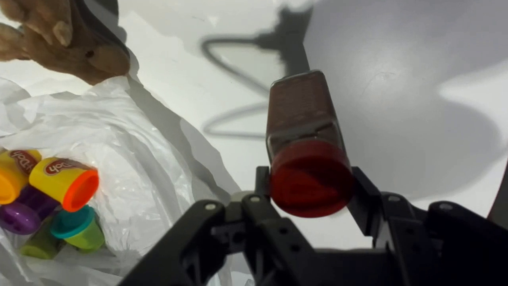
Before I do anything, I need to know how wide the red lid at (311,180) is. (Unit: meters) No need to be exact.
~0.04 meters.
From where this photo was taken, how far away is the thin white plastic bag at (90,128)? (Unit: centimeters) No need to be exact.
~28 centimeters.
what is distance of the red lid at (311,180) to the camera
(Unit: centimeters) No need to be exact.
~15 centimeters.
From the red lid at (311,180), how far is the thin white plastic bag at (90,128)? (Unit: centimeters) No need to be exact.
~23 centimeters.
